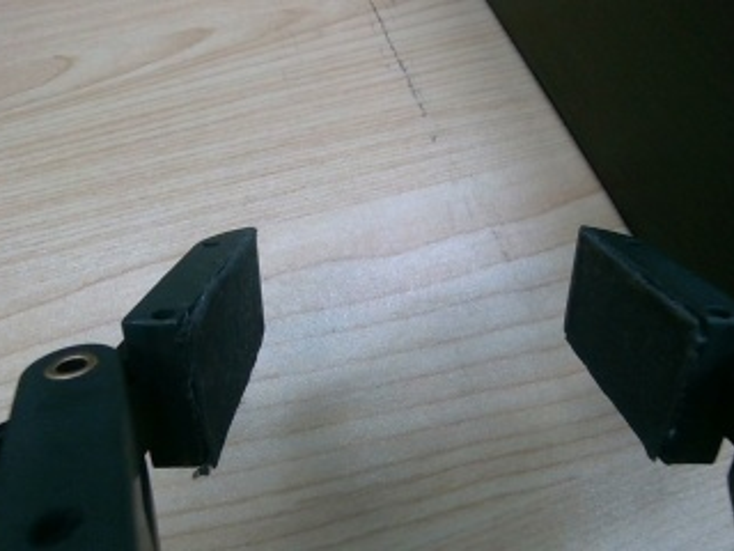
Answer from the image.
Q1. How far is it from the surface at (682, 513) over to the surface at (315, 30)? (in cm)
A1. approximately 18.4 cm

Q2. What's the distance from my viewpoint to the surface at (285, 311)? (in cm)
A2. approximately 13.2 cm

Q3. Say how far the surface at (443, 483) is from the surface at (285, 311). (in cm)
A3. approximately 5.7 cm

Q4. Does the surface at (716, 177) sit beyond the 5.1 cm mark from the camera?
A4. yes

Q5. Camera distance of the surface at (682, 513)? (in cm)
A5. approximately 10.5 cm

